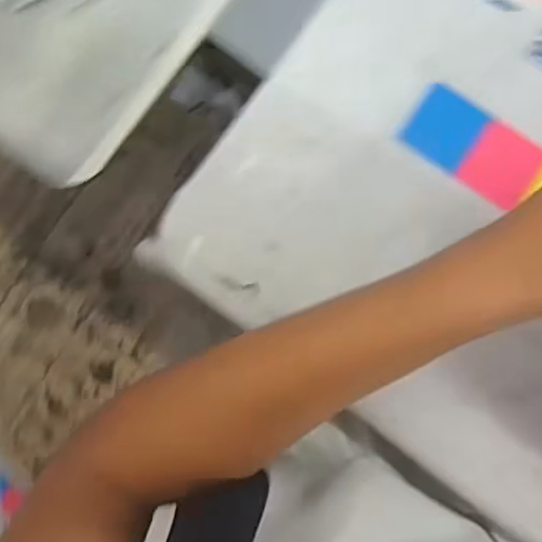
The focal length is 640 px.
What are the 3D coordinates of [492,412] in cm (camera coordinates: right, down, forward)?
(13.7, 8.7, 39.8)

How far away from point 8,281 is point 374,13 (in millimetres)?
1038

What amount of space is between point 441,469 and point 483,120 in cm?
21.7

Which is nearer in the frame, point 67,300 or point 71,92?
point 71,92

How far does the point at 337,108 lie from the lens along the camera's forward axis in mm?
391

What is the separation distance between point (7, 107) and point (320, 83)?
206 millimetres

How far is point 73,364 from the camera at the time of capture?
1225mm

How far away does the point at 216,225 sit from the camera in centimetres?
40.6

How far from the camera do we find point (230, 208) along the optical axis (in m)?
0.403

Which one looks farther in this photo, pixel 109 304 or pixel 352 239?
pixel 109 304

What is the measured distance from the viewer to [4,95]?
0.418 meters

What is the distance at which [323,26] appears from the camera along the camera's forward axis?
0.399 metres

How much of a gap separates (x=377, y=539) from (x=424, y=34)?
0.293 m

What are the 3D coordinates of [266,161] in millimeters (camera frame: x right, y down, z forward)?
(-3, -69, 396)

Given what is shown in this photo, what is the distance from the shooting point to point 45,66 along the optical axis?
1.370ft

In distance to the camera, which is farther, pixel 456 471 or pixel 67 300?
pixel 67 300

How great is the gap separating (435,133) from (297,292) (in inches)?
5.14

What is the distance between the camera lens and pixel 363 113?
0.390 metres

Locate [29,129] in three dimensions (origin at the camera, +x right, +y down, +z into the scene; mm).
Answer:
(-159, -94, 420)

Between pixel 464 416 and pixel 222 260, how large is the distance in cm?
17.9

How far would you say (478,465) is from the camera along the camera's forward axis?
398mm
